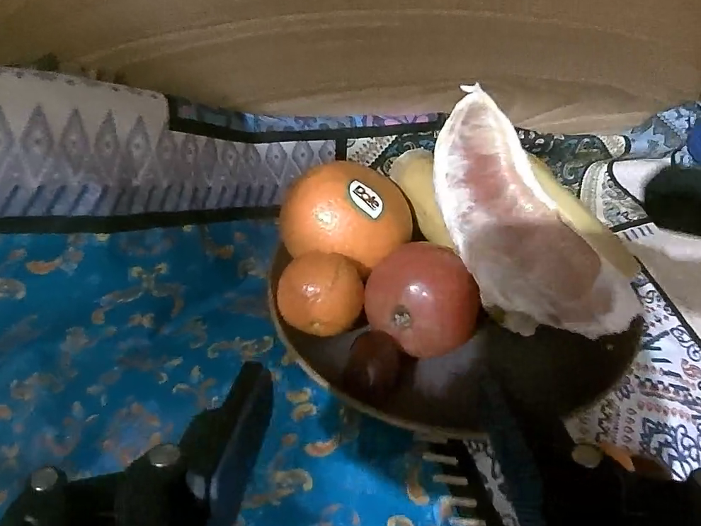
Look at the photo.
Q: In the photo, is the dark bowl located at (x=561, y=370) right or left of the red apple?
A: Right.
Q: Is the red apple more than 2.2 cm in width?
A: Yes.
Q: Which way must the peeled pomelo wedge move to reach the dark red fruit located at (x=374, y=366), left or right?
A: Left.
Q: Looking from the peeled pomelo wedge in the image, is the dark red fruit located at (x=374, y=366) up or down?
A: Down.
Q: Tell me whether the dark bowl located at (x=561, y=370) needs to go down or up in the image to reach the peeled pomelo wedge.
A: Up.
